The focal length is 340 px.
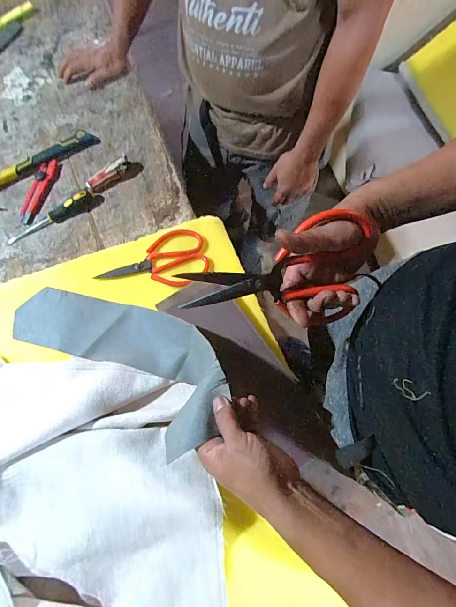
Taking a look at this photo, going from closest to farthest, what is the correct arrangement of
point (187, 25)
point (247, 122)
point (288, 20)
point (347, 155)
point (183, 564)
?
point (183, 564) → point (288, 20) → point (187, 25) → point (247, 122) → point (347, 155)

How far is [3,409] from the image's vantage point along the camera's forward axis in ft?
1.568

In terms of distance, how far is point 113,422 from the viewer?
482mm

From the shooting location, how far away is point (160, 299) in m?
0.558

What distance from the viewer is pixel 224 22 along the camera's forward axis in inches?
20.32

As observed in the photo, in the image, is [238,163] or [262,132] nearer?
[262,132]

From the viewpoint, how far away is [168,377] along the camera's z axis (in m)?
0.522

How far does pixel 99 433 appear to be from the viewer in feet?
1.545

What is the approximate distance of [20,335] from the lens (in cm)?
55.6

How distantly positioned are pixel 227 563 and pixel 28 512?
0.840ft

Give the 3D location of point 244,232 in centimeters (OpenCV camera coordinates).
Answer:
(6.7, -29.3, 140.6)

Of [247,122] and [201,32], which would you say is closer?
[201,32]

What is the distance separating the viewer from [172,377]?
20.59 inches

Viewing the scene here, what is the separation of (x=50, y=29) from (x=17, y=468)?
0.989m

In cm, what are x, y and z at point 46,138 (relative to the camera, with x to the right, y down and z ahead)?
(-39.6, -36.0, 74.5)

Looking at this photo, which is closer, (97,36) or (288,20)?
(288,20)

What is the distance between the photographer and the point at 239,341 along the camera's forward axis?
1.763 ft

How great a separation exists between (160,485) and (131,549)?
0.080 m

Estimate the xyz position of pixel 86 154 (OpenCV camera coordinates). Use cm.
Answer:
(-30.2, -31.9, 72.9)

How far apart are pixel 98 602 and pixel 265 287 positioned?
1.441 ft

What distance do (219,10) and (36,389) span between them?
2.040ft

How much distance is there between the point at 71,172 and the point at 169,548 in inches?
27.62

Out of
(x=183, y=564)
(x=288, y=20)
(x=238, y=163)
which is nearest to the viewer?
(x=183, y=564)
